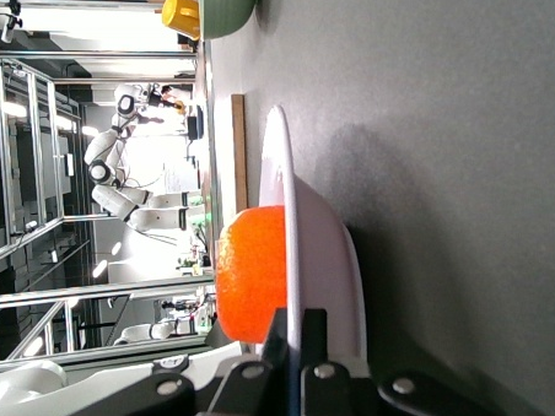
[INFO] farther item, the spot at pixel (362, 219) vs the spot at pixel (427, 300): The spot at pixel (362, 219)
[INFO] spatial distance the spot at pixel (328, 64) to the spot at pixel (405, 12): 94 mm
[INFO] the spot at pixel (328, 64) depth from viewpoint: 247 mm
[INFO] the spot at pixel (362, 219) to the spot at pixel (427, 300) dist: 62 mm
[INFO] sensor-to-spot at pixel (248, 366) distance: 127 mm
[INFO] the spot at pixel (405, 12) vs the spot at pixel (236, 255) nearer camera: The spot at pixel (405, 12)
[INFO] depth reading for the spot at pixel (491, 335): 122 mm
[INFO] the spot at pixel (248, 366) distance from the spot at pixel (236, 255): 89 mm
